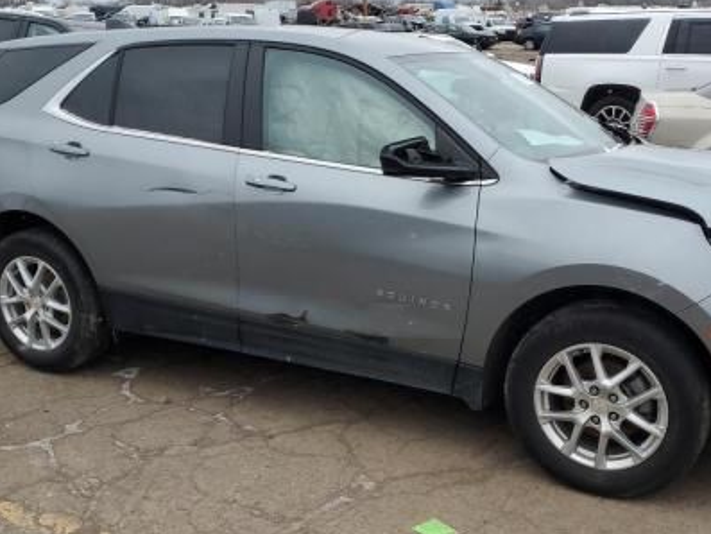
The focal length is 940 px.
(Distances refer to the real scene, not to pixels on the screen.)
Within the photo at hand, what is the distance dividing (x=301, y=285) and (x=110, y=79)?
1545 mm

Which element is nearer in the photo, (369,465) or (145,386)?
(369,465)

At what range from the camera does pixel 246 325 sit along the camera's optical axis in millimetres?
4235

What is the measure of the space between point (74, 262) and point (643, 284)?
277 centimetres

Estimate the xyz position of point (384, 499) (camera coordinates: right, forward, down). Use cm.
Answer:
(11, 361, 89)

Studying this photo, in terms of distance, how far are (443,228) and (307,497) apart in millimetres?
1163

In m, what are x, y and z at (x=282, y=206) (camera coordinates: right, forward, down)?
(-0.31, 3.99, -0.26)

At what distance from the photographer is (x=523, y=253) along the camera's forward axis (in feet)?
11.5

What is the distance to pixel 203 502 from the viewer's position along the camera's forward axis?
3.58 m

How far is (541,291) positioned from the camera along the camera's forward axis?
3492 mm

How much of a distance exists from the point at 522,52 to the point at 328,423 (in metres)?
39.4

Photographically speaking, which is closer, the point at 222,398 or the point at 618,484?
the point at 618,484

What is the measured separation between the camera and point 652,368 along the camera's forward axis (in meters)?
3.33

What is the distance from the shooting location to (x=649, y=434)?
3.43 m

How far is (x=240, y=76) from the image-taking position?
4261 millimetres

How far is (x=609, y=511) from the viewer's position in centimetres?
347

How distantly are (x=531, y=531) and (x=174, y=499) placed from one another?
4.41 ft

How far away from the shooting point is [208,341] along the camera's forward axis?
4387 mm

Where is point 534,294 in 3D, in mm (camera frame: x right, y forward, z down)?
(673, 3508, 104)

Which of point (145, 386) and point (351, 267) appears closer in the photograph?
point (351, 267)

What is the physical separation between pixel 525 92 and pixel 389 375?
5.18 feet
